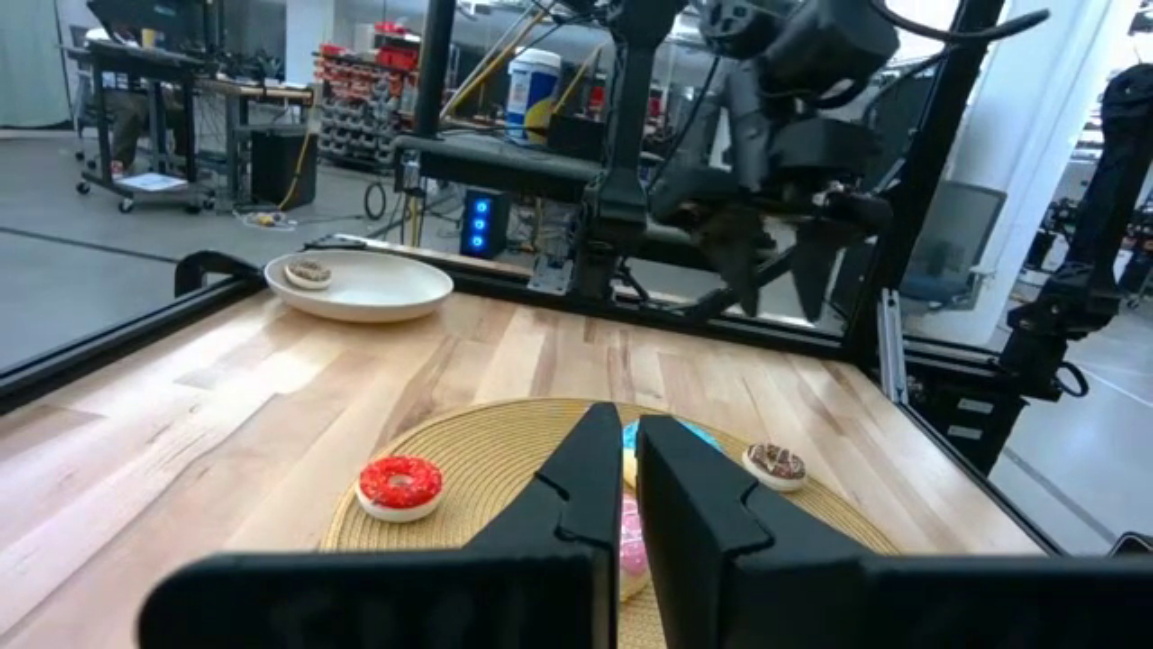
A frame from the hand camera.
how wide is the red donut @ (399, 485), more than 2 cm? Reply YES or NO. YES
Checking: how far is the white plate @ (386, 289) from my camera right now, in centimetres? 66.0 cm
For this image, determine the depth of the red donut @ (399, 485). Give it in centimetres. 33.1 cm
Work out how far the white plate @ (386, 289) is from the red donut @ (399, 485). Give it in centimetres. 37.4 cm
